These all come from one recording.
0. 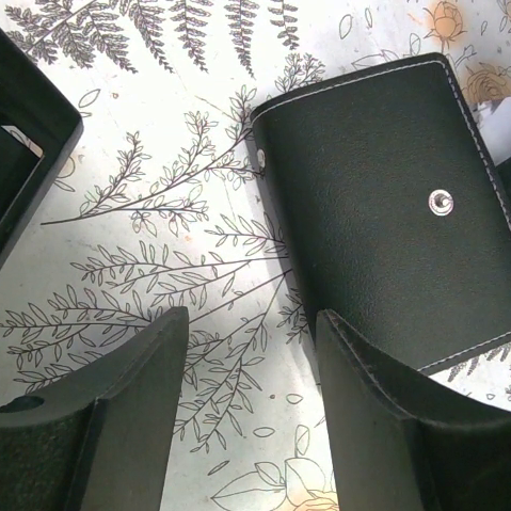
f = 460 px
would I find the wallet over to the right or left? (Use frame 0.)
right
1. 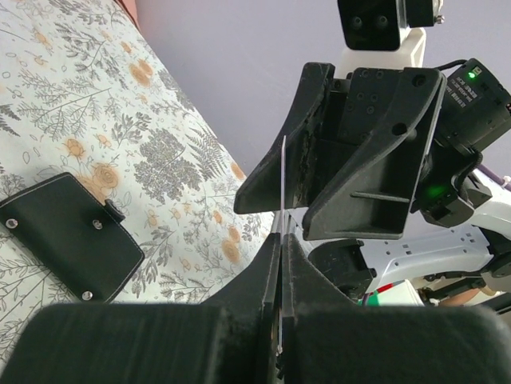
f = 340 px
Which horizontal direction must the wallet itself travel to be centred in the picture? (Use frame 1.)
right
